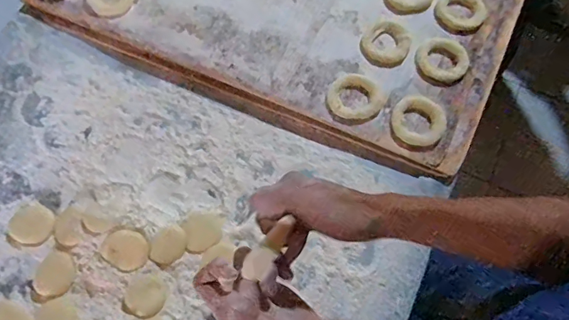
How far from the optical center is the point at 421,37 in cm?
59.6

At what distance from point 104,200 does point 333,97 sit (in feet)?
0.977

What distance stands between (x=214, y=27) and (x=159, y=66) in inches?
3.49

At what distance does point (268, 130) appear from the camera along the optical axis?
0.585 metres

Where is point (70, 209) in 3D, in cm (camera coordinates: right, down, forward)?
(-25.2, 5.8, 54.8)

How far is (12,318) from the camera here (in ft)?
1.657

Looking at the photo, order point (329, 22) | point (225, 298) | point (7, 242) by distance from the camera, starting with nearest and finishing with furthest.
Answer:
point (225, 298), point (7, 242), point (329, 22)

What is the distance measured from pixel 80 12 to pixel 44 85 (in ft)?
0.354

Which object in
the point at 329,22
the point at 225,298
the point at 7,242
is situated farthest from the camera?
the point at 329,22

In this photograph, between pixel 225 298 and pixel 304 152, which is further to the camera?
pixel 304 152

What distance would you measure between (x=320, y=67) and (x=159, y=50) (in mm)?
211

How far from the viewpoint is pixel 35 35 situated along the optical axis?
63.3 cm

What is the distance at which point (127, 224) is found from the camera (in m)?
0.512

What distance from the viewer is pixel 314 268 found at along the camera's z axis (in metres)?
0.520

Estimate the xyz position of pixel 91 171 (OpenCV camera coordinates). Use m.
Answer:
(-0.235, 0.014, 0.566)

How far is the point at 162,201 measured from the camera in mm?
545

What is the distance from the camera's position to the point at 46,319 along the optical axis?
502mm

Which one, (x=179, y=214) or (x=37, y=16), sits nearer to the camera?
(x=179, y=214)

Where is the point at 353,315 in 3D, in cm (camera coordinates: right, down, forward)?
(7.6, 17.0, 50.9)

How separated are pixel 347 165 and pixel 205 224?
184mm

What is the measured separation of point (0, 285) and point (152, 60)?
0.321 meters

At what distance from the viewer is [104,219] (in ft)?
1.666

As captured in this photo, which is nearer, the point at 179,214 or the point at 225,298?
the point at 225,298
